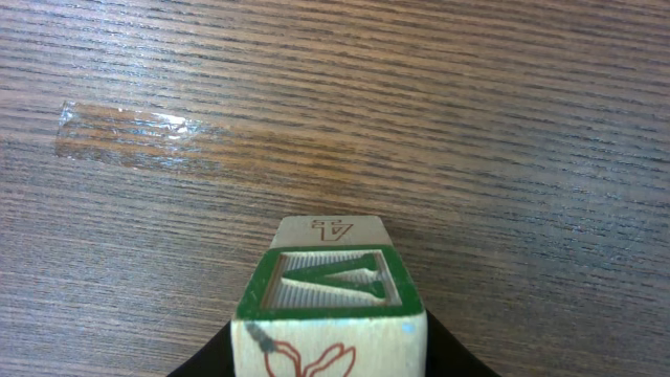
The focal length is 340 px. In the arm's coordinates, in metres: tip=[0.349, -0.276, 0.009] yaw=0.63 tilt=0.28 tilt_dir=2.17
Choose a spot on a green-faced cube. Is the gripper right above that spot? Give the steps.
Green-faced cube: pixel (329, 320)
Spot straight below the gripper: (332, 279)
Error right in the picture: about 0.000 m
Error up in the picture: about 0.019 m, ignoring height (the point only appears below the landing spot because of the viewpoint)
Picture right, in the arm's axes = (cos(yaw), sin(yaw)) = (cos(0.63), sin(0.63)) = (0.808, 0.589)
Picture up, in the arm's axes = (-sin(yaw), cos(yaw)) = (-0.589, 0.808)
Move = error right * picture right + error up * picture up = 0.000 * (0.808, 0.589) + 0.019 * (-0.589, 0.808) = (-0.011, 0.015) m
Goal = tip + move = (0.349, -0.276) + (-0.011, 0.015) = (0.338, -0.261) m
Length of the move = sqrt((-0.011)^2 + 0.015^2) = 0.019 m
Lined up (within 0.02 m)? 0.019 < 0.02, so yes
